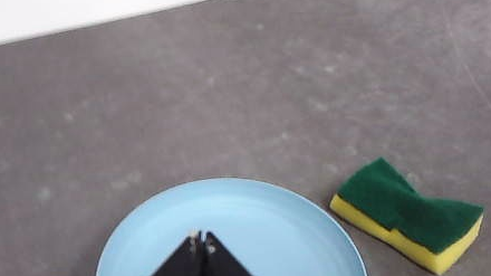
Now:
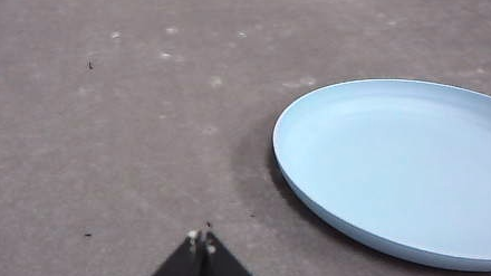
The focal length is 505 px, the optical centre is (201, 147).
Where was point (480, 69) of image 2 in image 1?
[284, 134]
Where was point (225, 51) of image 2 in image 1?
[53, 147]
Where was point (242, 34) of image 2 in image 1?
[69, 117]
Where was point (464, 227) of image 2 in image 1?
out of view
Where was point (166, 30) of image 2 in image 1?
out of view
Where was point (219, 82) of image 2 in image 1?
[47, 194]
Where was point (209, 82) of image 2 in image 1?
[37, 195]
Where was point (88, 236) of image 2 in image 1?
out of view
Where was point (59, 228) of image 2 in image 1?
out of view
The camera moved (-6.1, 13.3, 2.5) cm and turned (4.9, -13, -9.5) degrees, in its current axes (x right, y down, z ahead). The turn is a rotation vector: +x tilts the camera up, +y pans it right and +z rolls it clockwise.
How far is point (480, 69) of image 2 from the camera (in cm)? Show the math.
In image 1: (284, 134)
Lens distortion: small
With the camera's turn undone = (284, 134) rotated by (-4.9, 13, 9.5) degrees = (406, 203)
Shift in y = 203 - 69 = 134 px
Pixels from centre = 203 - 147 = 56 px
Depth = (focal length × move down - pixels from centre × move ahead) / shift = (505 × 13.3 - 56 × 2.5) / 134 = (6716.5 - 140) / 134 = 6576.5 / 134 = 49.1 cm
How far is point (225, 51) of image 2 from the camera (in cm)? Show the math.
In image 1: (53, 147)
Lens distortion: small
With the camera's turn undone = (53, 147) rotated by (-4.9, 13, 9.5) degrees = (169, 175)
Shift in y = 175 - 51 = 124 px
Pixels from centre = 175 - 147 = 28 px
Depth = (focal length × move down - pixels from centre × move ahead) / shift = (505 × 13.3 - 28 × 2.5) / 124 = (6716.5 - 70) / 124 = 6646.5 / 124 = 53.6 cm
